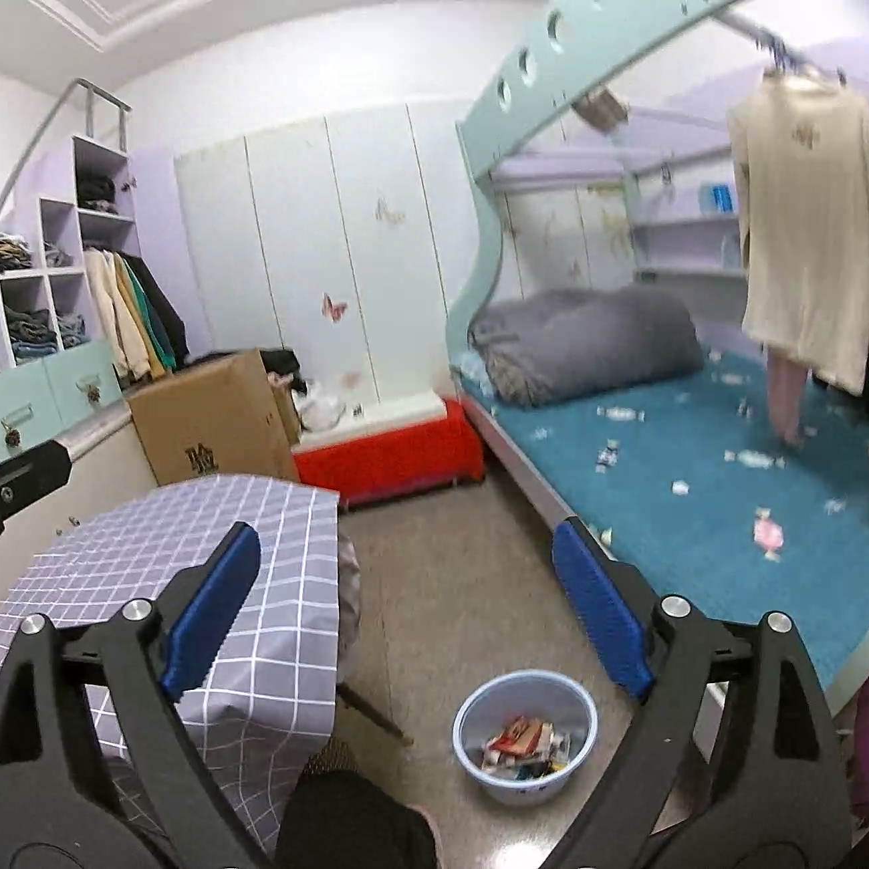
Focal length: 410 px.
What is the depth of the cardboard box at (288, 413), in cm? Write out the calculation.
True span ≈ 25.1 cm
Edge pixels: (280, 386), (297, 442)
Span in pixels = sqrt((297 - 280)^2 + (442 - 386)^2) = 59 px
Distance = focal length * true span / span in pixels = 410 * 25.1 / 59 = 174.4 cm
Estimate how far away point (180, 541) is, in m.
0.491
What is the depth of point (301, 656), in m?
0.305
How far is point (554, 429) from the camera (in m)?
1.223
